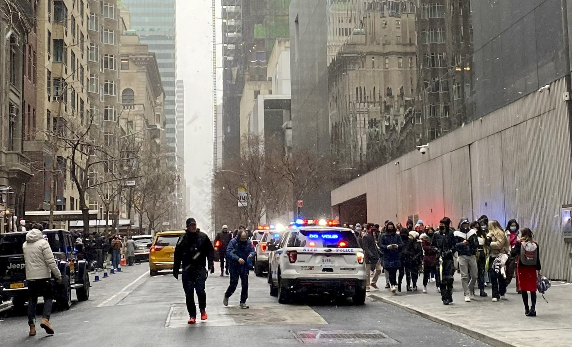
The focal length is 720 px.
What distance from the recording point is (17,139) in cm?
4066

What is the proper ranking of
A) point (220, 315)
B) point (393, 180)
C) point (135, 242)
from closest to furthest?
point (220, 315)
point (393, 180)
point (135, 242)

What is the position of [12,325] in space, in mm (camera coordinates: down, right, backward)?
(2970, -5352, -14102)

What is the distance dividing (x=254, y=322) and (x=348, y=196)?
39490 mm

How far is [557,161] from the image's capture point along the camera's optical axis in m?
19.4

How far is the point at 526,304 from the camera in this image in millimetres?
12844

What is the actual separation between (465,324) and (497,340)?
6.10 ft

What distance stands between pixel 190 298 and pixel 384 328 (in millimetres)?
3377

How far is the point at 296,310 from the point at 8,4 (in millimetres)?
8934

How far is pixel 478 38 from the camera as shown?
26.0 meters

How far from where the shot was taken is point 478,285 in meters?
17.1

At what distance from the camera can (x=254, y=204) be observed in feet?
226

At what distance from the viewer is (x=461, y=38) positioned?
91.4 feet

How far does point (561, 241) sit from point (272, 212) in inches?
2364

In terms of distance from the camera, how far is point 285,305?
15922 mm

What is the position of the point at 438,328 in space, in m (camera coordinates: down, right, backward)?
(2.66, 2.62, -12.34)

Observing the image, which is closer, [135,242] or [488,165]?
[488,165]

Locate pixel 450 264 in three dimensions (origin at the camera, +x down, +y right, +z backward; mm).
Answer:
(1890, 3421, -15016)

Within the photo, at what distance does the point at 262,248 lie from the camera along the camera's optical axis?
2723 centimetres

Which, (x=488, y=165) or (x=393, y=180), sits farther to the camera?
(x=393, y=180)

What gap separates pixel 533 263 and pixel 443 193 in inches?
681

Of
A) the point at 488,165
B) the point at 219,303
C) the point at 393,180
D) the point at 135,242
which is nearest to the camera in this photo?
the point at 219,303

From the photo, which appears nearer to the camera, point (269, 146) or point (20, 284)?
point (20, 284)
